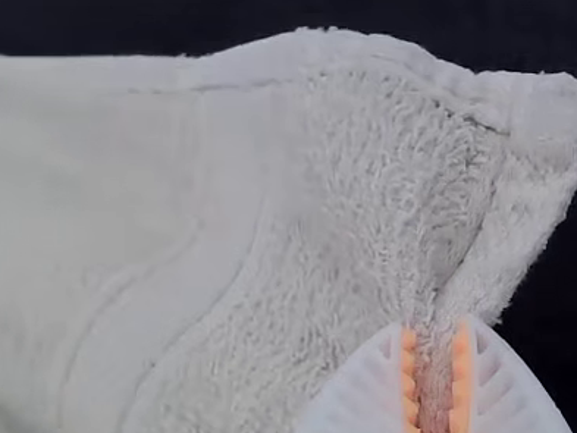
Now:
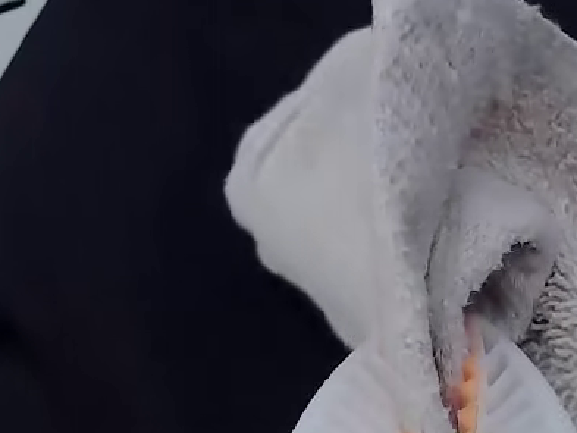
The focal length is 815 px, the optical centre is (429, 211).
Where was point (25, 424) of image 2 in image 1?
out of view
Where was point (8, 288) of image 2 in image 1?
out of view
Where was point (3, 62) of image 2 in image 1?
out of view
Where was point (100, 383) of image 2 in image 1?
out of view
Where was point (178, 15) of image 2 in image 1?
out of view
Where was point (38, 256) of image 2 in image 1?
out of view
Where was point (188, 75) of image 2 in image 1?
out of view
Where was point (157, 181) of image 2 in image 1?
out of view
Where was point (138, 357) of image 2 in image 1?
out of view
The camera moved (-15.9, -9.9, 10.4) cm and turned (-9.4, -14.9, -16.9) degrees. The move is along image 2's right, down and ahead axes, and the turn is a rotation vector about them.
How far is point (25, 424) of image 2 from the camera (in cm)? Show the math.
Match in image 1: out of view, so can't triangulate
Estimated depth ≈ 32.2 cm
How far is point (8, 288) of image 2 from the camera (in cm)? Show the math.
Match in image 1: out of view, so can't triangulate
Estimated depth ≈ 36.2 cm
